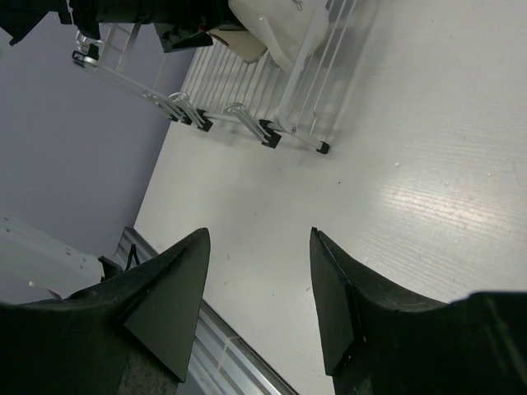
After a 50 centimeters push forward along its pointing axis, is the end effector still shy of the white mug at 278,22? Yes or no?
no
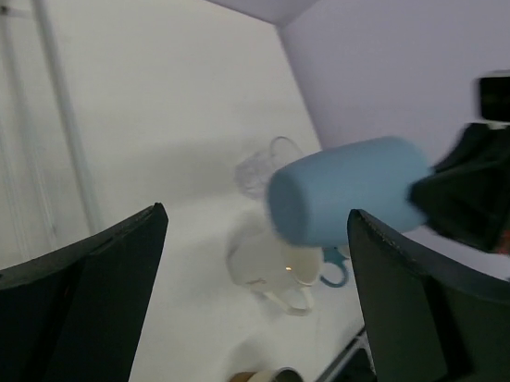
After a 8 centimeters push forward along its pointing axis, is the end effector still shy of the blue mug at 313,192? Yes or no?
no
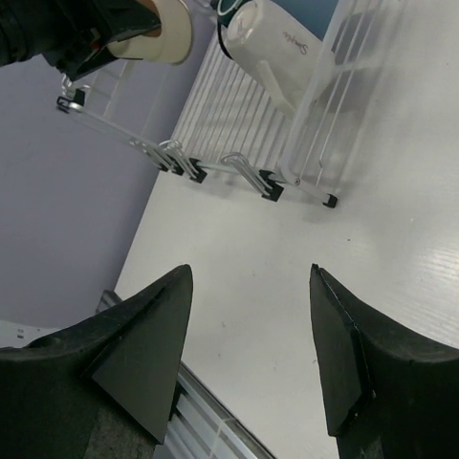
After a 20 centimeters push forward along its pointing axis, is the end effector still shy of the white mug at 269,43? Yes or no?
yes
